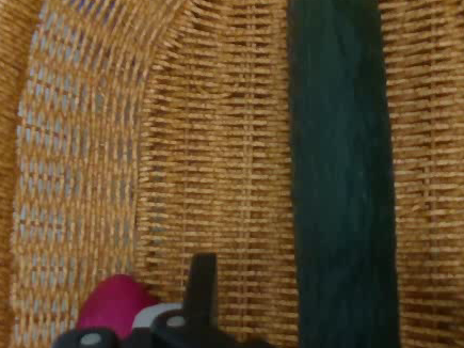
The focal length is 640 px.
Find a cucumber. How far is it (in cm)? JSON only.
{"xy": [342, 187], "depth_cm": 22.4}
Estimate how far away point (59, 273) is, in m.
0.310
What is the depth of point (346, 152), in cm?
22.8
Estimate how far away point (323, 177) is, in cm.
22.7
